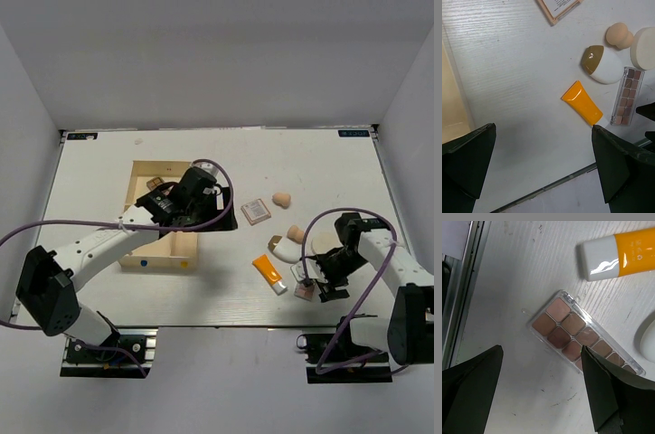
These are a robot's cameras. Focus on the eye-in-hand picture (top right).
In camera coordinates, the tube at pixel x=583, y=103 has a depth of 331 mm.
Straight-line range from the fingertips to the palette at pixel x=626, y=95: 299 mm.
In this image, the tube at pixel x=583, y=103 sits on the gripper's right.
